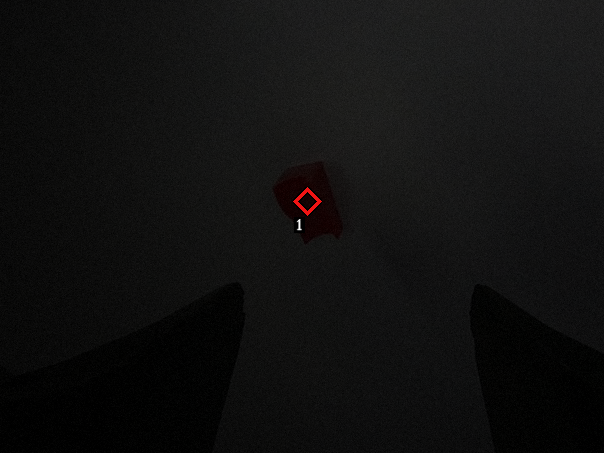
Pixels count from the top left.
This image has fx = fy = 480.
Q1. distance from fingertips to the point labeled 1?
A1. Approximately 5.5 centimeters.

